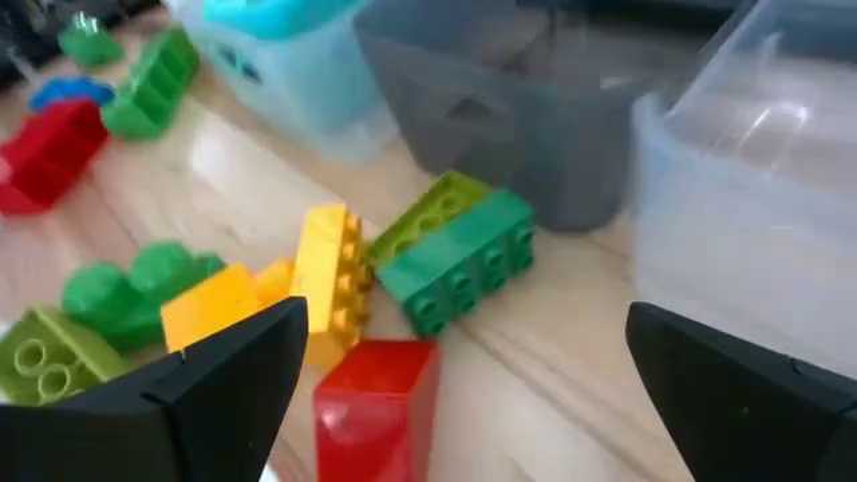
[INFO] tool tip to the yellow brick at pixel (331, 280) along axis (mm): 62
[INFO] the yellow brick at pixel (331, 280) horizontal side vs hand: left
